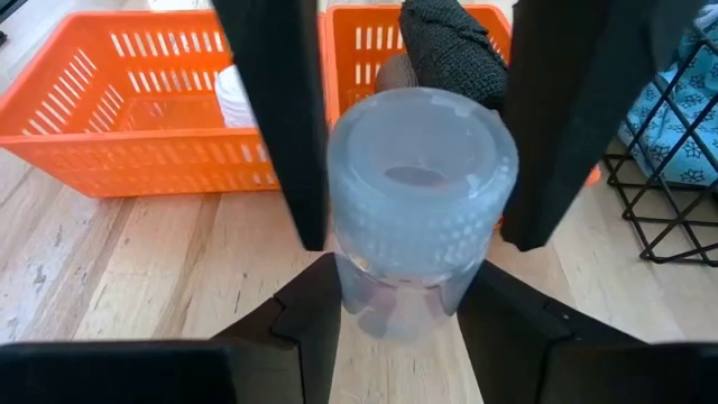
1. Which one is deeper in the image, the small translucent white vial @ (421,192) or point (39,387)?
the small translucent white vial @ (421,192)
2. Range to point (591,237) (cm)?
about 20.0 cm
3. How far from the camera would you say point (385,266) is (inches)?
about 2.6 in
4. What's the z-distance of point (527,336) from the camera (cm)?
about 6.4 cm
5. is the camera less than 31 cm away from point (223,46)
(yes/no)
yes
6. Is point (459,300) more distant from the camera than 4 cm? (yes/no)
yes
